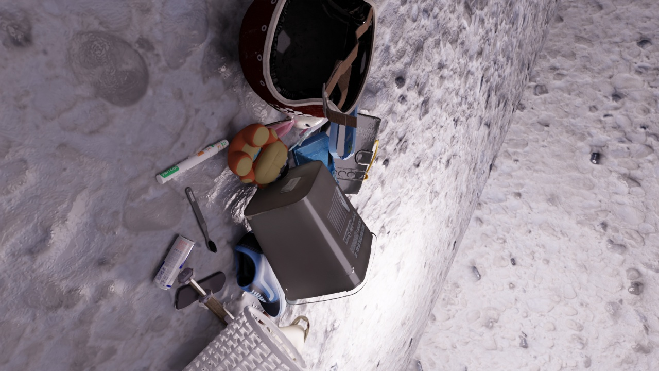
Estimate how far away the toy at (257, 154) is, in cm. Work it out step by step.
Opposite edges: (258, 123), (258, 186)
Actual span across the line of sight ≈ 11.8 cm
Apparent span = 186 - 123 = 63 px
Focal length ≈ 470 px
Distance from the camera = focal length × actual span / apparent span = 470 × 11.8 / 63 = 88.0 cm
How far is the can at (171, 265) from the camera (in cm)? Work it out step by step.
Opposite edges: (186, 238), (160, 288)
Actual span across the line of sight ≈ 9.9 cm
Apparent span = √((186 - 160)² + (288 - 238)²) = 56 px
Distance from the camera = focal length × actual span / apparent span = 470 × 9.9 / 56 = 83.1 cm
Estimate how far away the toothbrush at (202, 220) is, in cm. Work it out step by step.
Opposite edges: (186, 187), (213, 252)
Actual span across the line of sight ≈ 13.1 cm
Apparent span = √((213 - 186)² + (252 - 187)²) = 70 px
Distance from the camera = focal length × actual span / apparent span = 470 × 13.1 / 70 = 88.0 cm
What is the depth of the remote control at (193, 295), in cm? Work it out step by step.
Opposite edges: (174, 301), (225, 277)
Actual span across the line of sight ≈ 11.1 cm
Apparent span = √((225 - 174)² + (301 - 277)²) = 56 px
Distance from the camera = focal length × actual span / apparent span = 470 × 11.1 / 56 = 93.2 cm
